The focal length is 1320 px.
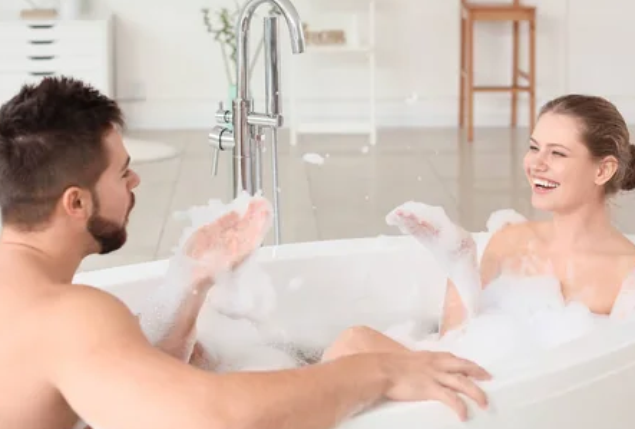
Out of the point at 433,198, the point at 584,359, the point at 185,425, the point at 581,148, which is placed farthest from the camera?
the point at 433,198

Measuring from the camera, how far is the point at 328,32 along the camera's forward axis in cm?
690

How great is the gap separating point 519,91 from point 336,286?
15.2 ft

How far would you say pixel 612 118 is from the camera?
238cm

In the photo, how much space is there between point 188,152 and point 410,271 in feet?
13.4

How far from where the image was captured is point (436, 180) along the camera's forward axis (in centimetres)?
576

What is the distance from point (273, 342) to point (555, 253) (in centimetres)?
55

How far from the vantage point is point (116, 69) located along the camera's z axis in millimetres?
7315

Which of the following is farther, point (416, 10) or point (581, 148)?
point (416, 10)

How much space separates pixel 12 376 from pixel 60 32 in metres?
5.49

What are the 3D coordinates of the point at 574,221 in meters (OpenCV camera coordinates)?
(0.47, 0.01, 2.43)

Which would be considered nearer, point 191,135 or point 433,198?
point 433,198

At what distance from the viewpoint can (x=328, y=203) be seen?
209 inches

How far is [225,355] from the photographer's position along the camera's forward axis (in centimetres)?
237

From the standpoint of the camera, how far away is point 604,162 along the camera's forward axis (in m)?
2.37

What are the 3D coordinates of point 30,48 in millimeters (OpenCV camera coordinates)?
(-1468, -851, 6777)

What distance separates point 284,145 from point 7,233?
17.3 feet

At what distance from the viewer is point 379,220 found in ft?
16.2

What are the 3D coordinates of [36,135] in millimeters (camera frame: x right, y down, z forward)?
(-337, -95, 1588)

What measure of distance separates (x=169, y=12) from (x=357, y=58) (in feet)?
3.50

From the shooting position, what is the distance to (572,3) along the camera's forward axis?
290 inches

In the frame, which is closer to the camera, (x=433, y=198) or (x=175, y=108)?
(x=433, y=198)

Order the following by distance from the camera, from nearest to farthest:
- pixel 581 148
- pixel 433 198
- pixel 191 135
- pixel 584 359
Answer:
pixel 584 359 → pixel 581 148 → pixel 433 198 → pixel 191 135
